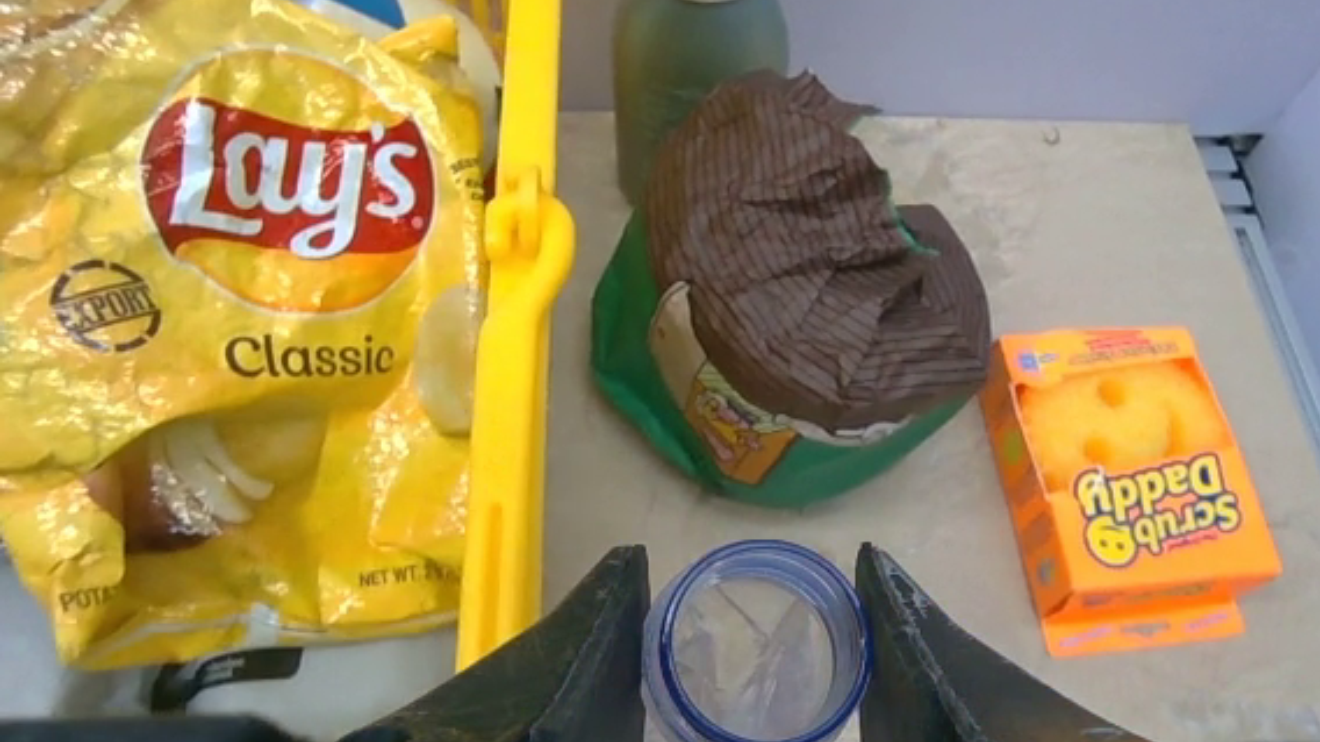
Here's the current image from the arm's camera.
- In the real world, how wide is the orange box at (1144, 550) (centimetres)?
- Something like 11.2 centimetres.
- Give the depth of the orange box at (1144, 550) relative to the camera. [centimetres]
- Around 41.0 centimetres.
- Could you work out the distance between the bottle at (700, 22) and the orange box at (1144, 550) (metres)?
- My estimate is 0.307 metres.
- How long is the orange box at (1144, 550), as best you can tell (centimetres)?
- It comes to about 15.7 centimetres.
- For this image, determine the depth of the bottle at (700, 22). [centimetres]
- It's roughly 40.0 centimetres from the lens.
